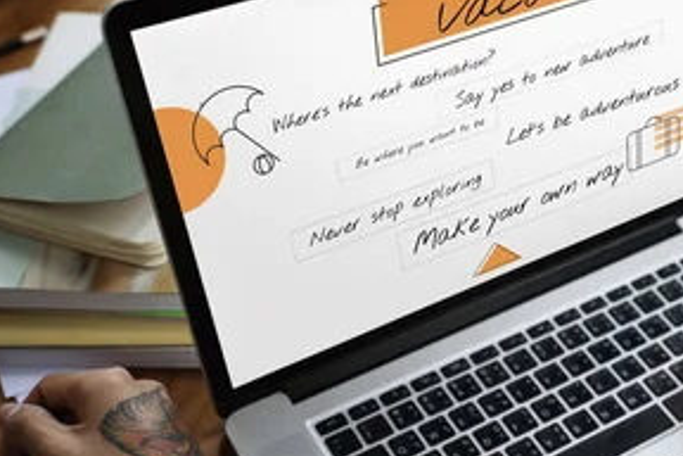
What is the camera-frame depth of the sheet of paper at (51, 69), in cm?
92.2
